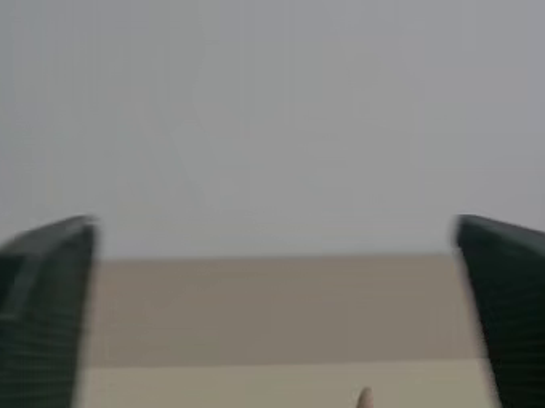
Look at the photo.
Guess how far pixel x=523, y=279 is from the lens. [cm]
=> 8.4 cm
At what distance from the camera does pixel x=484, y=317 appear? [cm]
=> 9.8 cm
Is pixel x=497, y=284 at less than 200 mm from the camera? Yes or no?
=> Yes
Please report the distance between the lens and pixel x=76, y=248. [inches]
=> 3.6 in
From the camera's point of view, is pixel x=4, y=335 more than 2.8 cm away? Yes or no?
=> Yes
